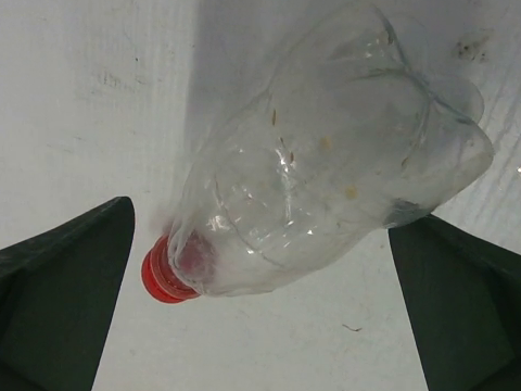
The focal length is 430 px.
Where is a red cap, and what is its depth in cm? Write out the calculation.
Location: (164, 275)
Edges: (150, 250), (178, 302)
Size in the image = sqrt((178 - 150)**2 + (302 - 250)**2) = 59 px
Real size ~ 2.7 cm
Depth = focal length * real size / size in the image = 430 * 2.7 / 59 = 19.7 cm
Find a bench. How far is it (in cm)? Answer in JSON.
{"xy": [34, 25], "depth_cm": 18.2}
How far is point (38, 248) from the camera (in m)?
0.096
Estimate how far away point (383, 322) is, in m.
0.205
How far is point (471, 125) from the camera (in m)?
0.143
